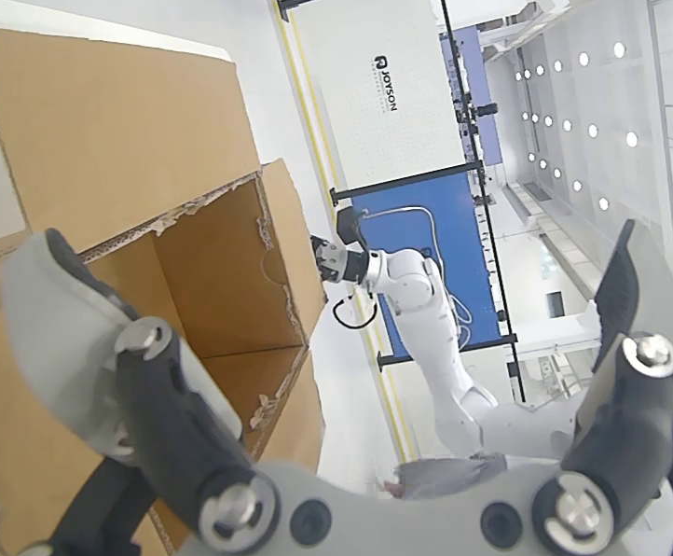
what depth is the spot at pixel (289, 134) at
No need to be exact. Depth: 279 centimetres.
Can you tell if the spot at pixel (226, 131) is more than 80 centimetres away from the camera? no
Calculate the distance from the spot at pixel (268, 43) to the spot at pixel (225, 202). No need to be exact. They're about 253 centimetres apart.
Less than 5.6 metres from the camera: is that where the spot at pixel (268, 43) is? yes
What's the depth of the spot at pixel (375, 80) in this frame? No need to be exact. 294 centimetres, roughly.
